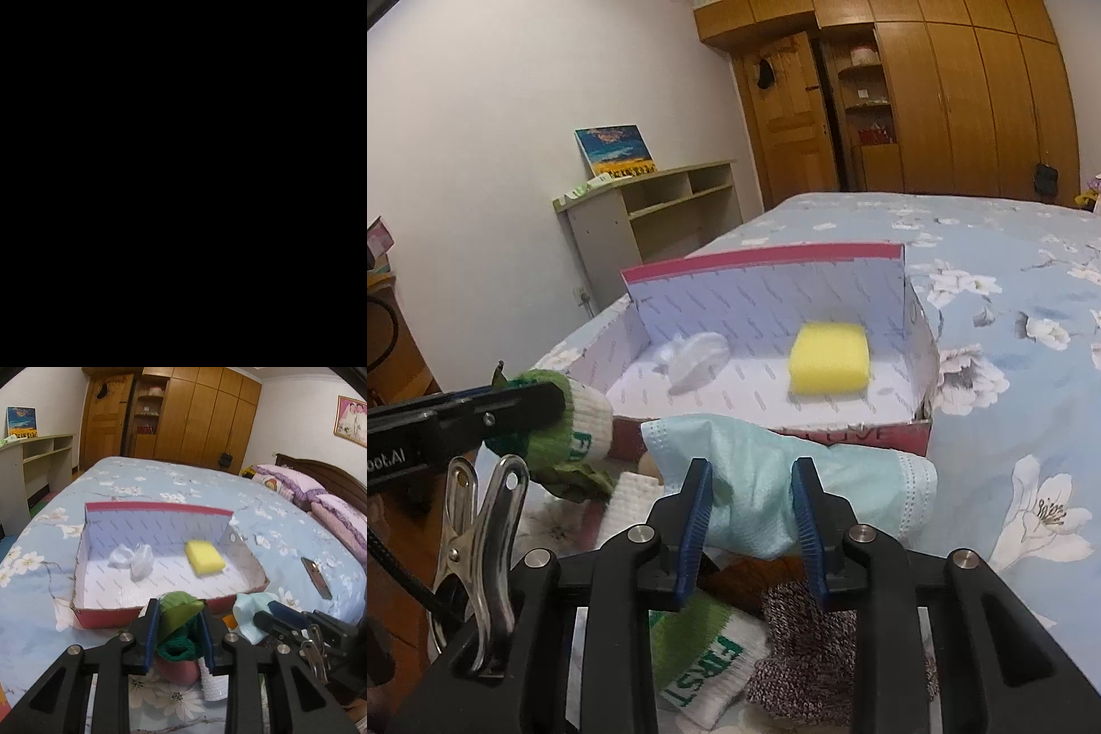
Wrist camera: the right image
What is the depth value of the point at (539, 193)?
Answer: About 1268 mm
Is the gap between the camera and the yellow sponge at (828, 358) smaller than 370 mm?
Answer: Yes
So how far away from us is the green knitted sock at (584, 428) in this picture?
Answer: About 152 mm
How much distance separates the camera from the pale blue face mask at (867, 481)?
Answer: About 122 mm
